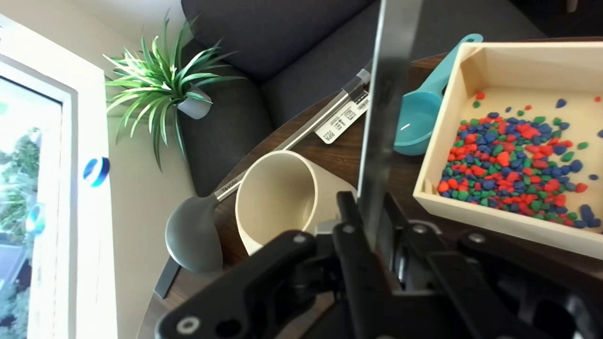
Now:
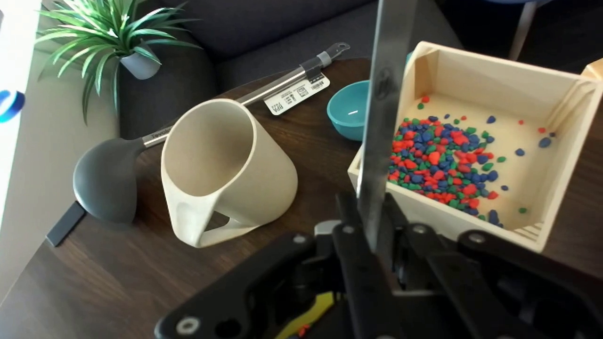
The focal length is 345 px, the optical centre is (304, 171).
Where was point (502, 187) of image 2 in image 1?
[590, 177]
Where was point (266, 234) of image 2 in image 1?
hidden
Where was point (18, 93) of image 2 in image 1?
[103, 159]
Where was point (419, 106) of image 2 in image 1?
[475, 105]
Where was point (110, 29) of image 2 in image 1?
[163, 82]
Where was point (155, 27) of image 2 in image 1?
[200, 69]
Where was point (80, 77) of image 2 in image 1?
[148, 132]
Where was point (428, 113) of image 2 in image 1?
[487, 110]
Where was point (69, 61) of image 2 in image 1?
[137, 120]
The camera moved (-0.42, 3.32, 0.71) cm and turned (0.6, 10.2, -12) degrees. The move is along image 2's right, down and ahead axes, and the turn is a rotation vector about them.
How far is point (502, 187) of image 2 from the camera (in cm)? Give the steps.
Match in image 1: (590, 177)
Lens distortion: small
Corrected for the turn = (590, 177) rotated by (-0.6, -10.2, 12) degrees = (493, 226)
Parallax in y = 226 - 187 = 39 px
Pixels from centre = 226 - 171 = 55 px
Depth = (focal length * move down - pixels from centre * move ahead) / parallax = (345 * 3.32 - 55 * 0.71) / 39 = (1145.4 - 39.05) / 39 = 1106.35 / 39 = 28.4 cm
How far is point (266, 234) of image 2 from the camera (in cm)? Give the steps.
Match in image 1: hidden, so can't triangulate
Depth: about 33.0 cm
